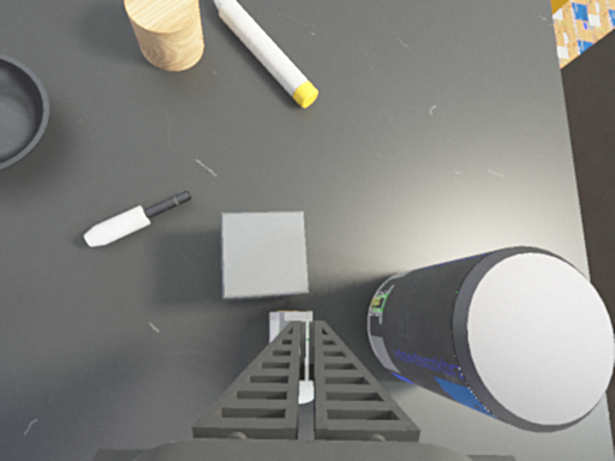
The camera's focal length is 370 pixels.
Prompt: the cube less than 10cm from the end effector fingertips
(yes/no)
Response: yes

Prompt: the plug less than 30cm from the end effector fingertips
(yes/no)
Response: yes

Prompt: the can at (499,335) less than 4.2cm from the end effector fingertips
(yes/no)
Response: no

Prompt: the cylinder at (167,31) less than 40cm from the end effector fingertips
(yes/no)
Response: yes

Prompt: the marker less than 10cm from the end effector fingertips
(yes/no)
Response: no

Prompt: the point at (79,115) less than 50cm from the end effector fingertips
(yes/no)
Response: yes

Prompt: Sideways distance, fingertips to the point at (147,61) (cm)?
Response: 11.3 left

